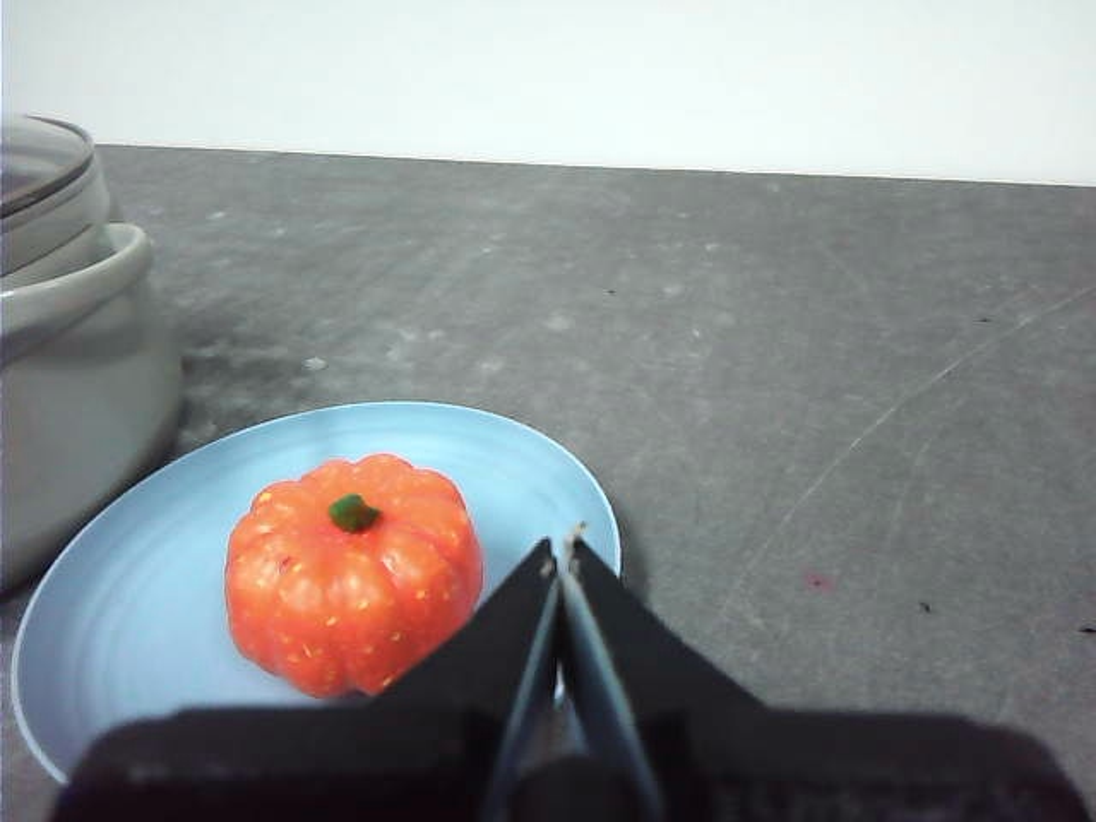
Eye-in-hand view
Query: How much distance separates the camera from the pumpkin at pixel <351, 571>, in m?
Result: Close to 0.224 metres.
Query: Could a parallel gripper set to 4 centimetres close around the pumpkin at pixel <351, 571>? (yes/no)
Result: no
